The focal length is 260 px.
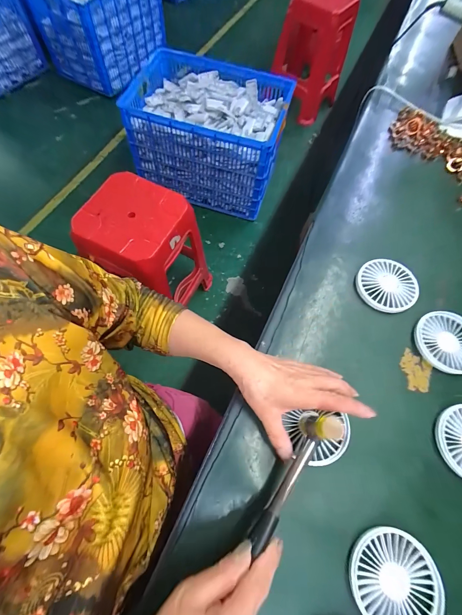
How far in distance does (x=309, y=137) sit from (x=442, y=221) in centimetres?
150.9

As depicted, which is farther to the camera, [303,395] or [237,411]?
[237,411]

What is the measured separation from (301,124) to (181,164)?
2.987ft

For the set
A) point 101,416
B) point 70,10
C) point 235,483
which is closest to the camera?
point 101,416

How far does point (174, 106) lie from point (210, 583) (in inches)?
55.57

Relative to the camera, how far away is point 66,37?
1216 millimetres

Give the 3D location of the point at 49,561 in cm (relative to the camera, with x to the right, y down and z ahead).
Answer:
(-12.6, 17.6, 16.3)

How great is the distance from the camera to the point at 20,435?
0.163 meters

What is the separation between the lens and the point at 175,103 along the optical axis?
1.130 metres

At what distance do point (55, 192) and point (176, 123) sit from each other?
3.197ft

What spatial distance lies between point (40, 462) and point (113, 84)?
1.807 m

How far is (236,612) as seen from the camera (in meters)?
0.179

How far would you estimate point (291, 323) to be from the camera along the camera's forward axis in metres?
0.381

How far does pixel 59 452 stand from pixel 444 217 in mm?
661

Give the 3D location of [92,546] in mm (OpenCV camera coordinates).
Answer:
(-112, 193, 192)

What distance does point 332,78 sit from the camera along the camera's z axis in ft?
5.538

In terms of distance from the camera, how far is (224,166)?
1.162 m

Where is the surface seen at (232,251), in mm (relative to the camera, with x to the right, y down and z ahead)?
(3, -266, 1307)

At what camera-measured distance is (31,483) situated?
15.9 cm

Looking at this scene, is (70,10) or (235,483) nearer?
(235,483)

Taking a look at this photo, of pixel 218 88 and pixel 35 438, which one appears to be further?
pixel 218 88

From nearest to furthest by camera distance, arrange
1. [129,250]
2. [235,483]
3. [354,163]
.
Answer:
[235,483]
[354,163]
[129,250]

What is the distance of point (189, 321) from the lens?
0.343 meters
